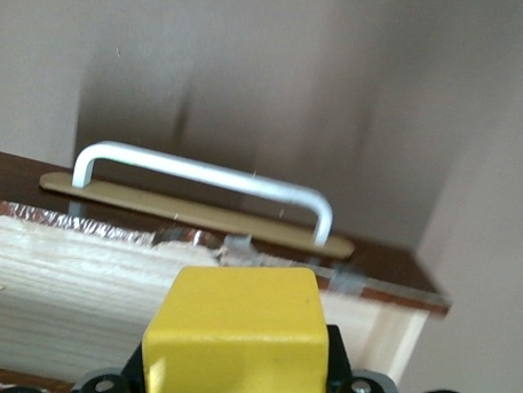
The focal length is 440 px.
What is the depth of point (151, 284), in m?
0.332
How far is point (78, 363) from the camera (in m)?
0.353
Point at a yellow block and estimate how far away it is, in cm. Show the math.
Position in the image: (236, 345)
Edges: (144, 364), (326, 364)
Size in pixels = 326 - 144 = 182 px
Actual size ≈ 4.9 cm
Depth = focal length * actual size / size in pixels = 440 * 4.9 / 182 = 11.8 cm
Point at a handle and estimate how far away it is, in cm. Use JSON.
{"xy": [221, 177], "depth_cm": 27.5}
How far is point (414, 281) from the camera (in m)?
0.274
